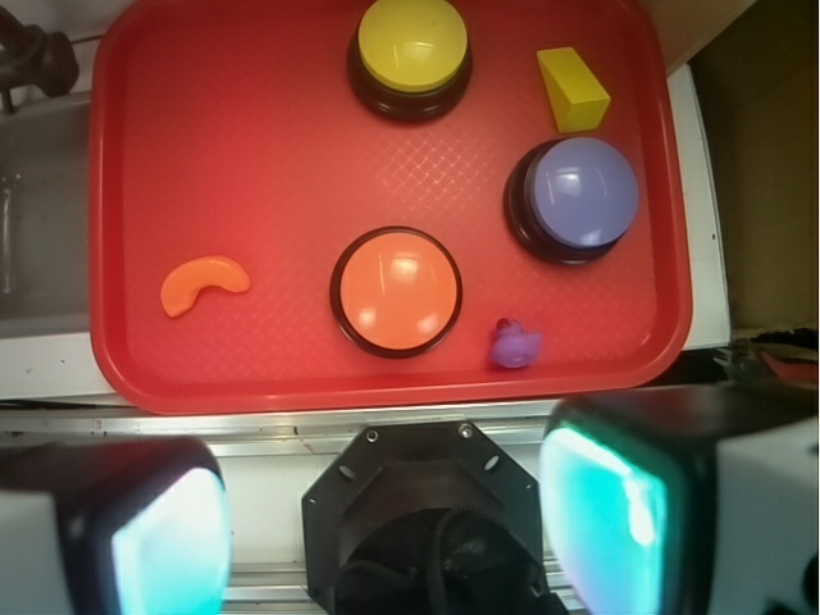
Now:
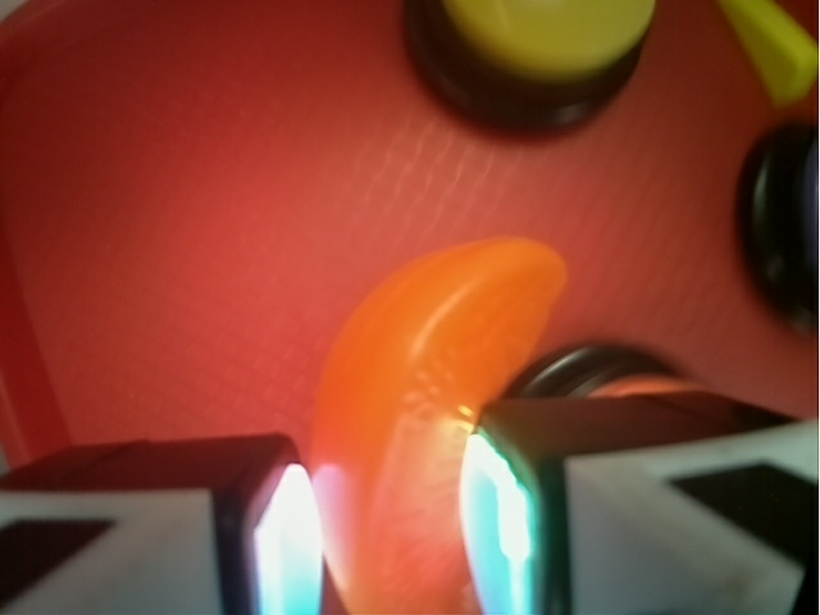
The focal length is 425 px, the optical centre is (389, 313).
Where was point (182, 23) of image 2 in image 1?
[256, 22]
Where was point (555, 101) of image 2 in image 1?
[421, 102]
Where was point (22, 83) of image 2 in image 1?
[164, 27]
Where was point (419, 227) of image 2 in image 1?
[342, 150]
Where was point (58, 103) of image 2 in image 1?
[181, 43]
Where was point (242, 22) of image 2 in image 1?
[285, 30]
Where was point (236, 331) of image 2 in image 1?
[236, 176]
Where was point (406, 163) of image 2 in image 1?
[345, 117]
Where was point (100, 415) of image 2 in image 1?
[151, 200]
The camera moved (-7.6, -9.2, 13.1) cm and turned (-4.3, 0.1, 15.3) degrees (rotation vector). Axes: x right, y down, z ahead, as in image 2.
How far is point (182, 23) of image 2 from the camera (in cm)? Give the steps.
Same point in image 1: (256, 22)
Lens distortion: too large to triangulate
Depth: about 15.0 cm
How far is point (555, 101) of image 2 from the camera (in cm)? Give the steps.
Same point in image 1: (421, 102)
Lens distortion: small
Corrected for the turn = (421, 102) rotated by (4.3, -0.1, -15.3) degrees = (358, 60)
Disparity in x = 358 - 555 = -197 px
Pixels from centre = 358 - 389 = -31 px
Depth = (focal length * move right - pixels from centre * move ahead) / disparity = (425 * (-7.6) - (-31) * 13.1) / (-197) = (-3230 - (-406.1)) / (-197) = -2823.9 / (-197) = 14.3 cm
